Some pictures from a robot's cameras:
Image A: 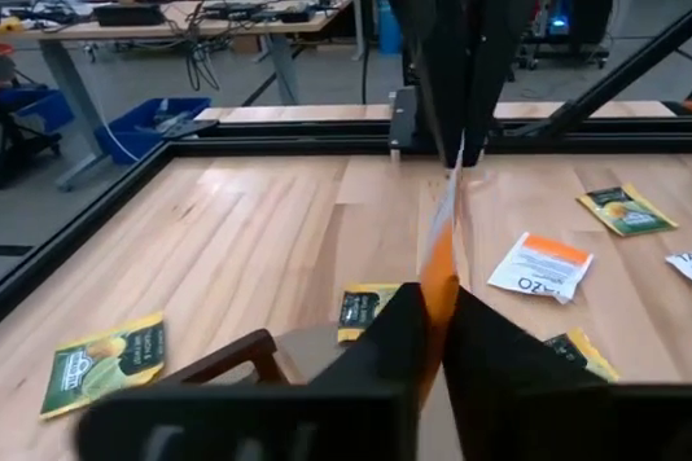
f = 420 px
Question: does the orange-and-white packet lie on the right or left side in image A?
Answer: Right

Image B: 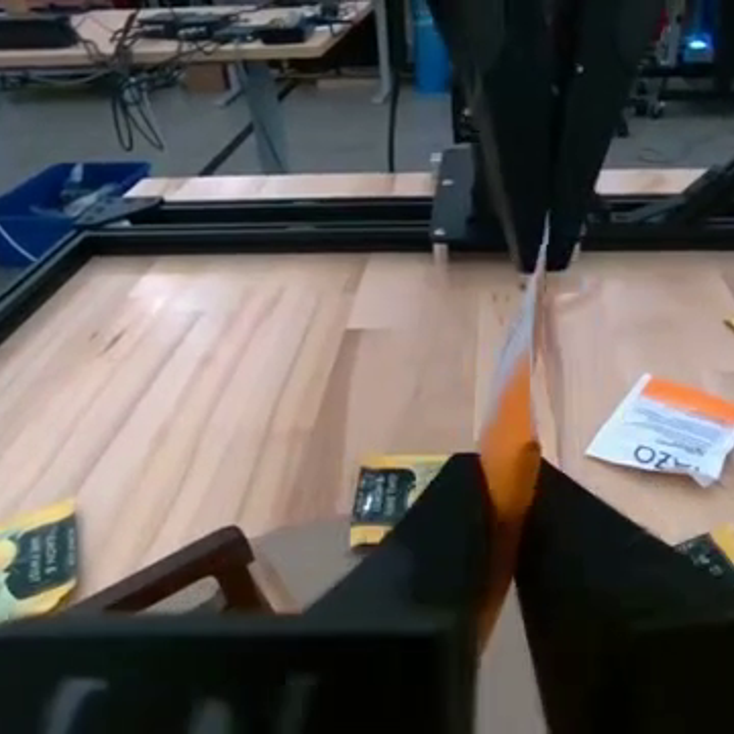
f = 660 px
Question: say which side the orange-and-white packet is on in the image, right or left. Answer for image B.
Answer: Right

